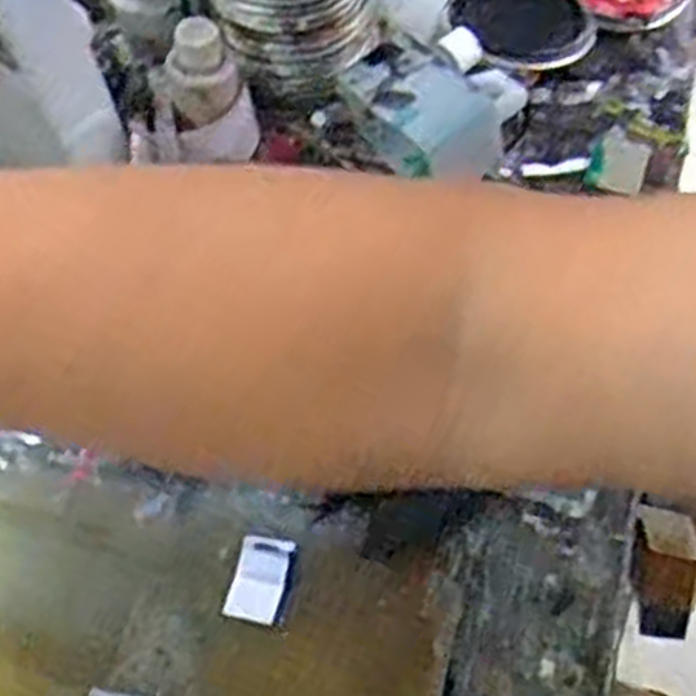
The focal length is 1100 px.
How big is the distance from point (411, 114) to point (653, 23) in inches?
8.88

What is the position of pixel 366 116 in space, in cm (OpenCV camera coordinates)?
(1.2, -14.9, 69.9)

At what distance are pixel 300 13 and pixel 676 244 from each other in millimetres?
440

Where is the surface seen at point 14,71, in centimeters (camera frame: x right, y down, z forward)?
(-17.8, -14.8, 59.2)

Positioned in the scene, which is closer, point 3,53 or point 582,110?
point 3,53

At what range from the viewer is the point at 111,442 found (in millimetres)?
316

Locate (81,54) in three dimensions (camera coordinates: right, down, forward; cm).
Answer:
(-15.5, -17.0, 63.7)

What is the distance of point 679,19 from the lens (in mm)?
776

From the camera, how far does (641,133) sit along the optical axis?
0.73m

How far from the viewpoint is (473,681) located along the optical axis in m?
0.55

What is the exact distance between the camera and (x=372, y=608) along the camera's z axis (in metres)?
0.58

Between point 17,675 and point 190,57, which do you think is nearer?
point 190,57

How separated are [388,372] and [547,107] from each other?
0.48 m

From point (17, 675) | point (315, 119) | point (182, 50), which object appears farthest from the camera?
point (17, 675)

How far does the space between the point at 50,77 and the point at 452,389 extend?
397 mm

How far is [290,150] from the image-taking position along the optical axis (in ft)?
2.50

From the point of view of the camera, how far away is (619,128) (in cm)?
72.3

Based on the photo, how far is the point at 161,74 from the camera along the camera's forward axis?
26.71 inches

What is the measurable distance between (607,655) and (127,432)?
1.091 feet

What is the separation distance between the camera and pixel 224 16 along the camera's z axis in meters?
0.69

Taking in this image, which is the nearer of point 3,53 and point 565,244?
point 565,244

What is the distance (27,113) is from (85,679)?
43.5 cm

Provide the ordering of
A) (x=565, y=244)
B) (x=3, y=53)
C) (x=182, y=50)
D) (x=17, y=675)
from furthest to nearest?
(x=17, y=675)
(x=182, y=50)
(x=3, y=53)
(x=565, y=244)
